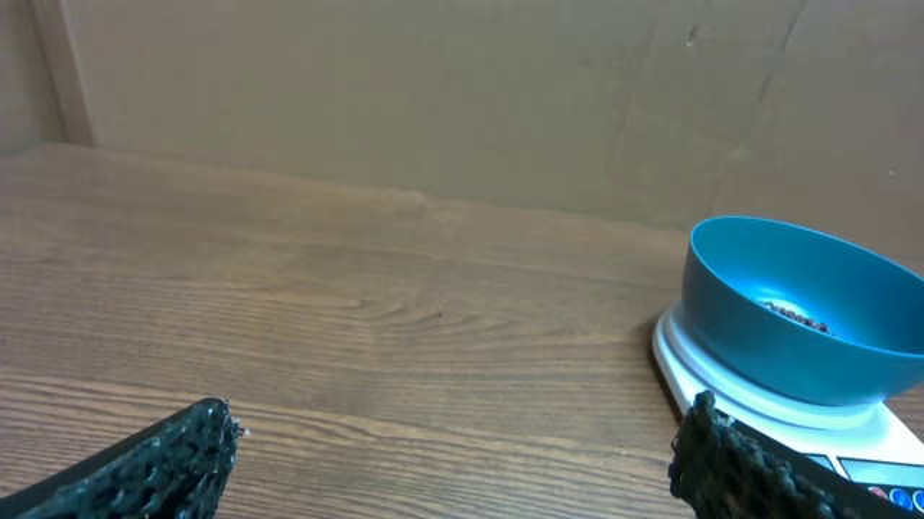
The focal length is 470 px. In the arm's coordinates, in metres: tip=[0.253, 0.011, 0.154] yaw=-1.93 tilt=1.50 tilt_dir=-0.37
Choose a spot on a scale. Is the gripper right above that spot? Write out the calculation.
Scale: at (855, 438)
Going straight down, the gripper lands: below the image
Offset right in the image ≈ 0.274 m
Offset up in the image ≈ 0.138 m
Image right, in the arm's axes = (cos(yaw), sin(yaw)) = (cos(-1.93), sin(-1.93)) = (-0.352, -0.936)
Image up, in the arm's axes = (-sin(yaw), cos(yaw)) = (0.936, -0.352)
Move = offset right × image right + offset up × image up = 0.274 × (-0.352, -0.936) + 0.138 × (0.936, -0.352) = (0.033, -0.305) m
Goal = tip + move = (0.253, 0.011) + (0.033, -0.305) = (0.286, -0.294) m
Distance to move = √(0.033² + (-0.305)²) = 0.307 m
Lined up (within 0.02 m)? 0.307 ≥ 0.02, so no
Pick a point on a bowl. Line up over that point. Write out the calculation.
Bowl: at (761, 260)
Going straight down, the gripper lands: below the image
Offset right in the image ≈ 0.267 m
Offset up in the image ≈ 0.280 m
Image right, in the arm's axes = (cos(yaw), sin(yaw)) = (cos(-1.93), sin(-1.93)) = (-0.352, -0.936)
Image up, in the arm's axes = (-sin(yaw), cos(yaw)) = (0.936, -0.352)
Move = offset right × image right + offset up × image up = 0.267 × (-0.352, -0.936) + 0.280 × (0.936, -0.352) = (0.168, -0.348) m
Goal = tip + move = (0.253, 0.011) + (0.168, -0.348) = (0.421, -0.337) m
Distance to move = √(0.168² + (-0.348)²) = 0.386 m
Lined up before the move (within 0.02 m)? 0.386 ≥ 0.02, so no
